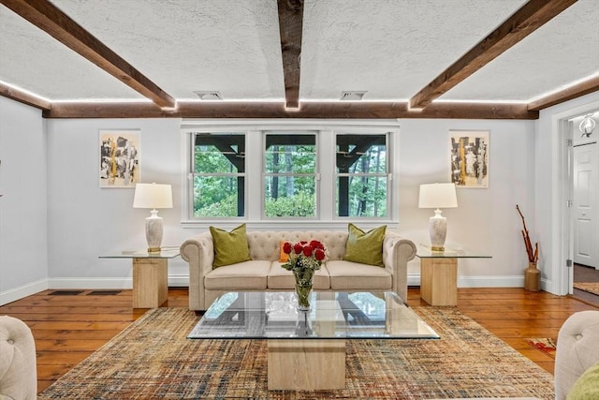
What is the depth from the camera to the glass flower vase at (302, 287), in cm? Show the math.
Edge pixels: (304, 268), (299, 310)
True size across the view ≈ 29.2 cm
Size in pixels = sqrt((304 - 299)^2 + (310 - 268)^2) = 42 px
Focal length ≈ 360 px
Distance = focal length * true size / size in pixels = 360 * 29.2 / 42 = 250.3 cm
